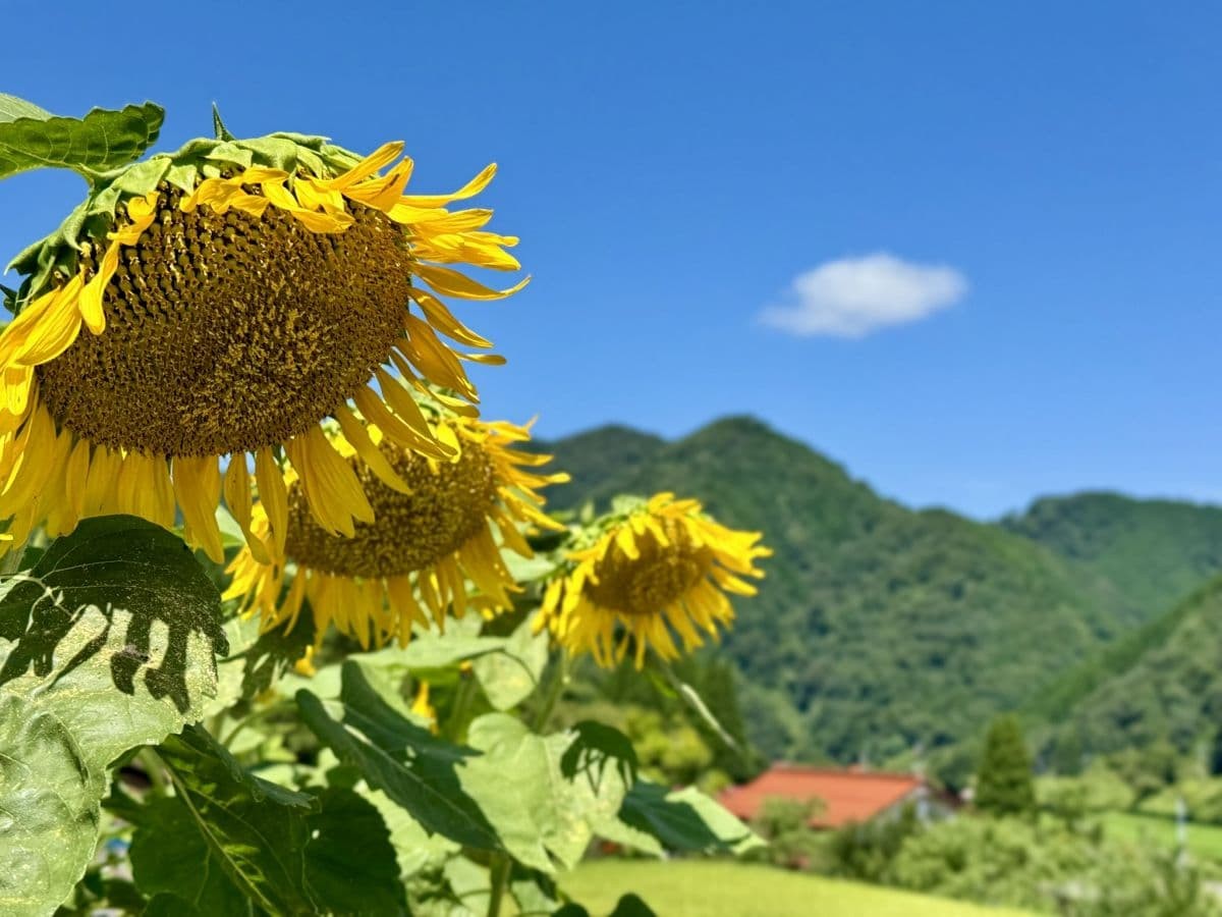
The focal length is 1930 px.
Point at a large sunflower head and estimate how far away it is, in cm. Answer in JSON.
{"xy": [402, 533], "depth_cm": 124.6}
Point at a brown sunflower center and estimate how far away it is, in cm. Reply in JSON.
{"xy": [232, 330], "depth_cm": 94.4}
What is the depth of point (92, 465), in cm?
98.5
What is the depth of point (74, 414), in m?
0.96
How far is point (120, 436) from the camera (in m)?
0.97
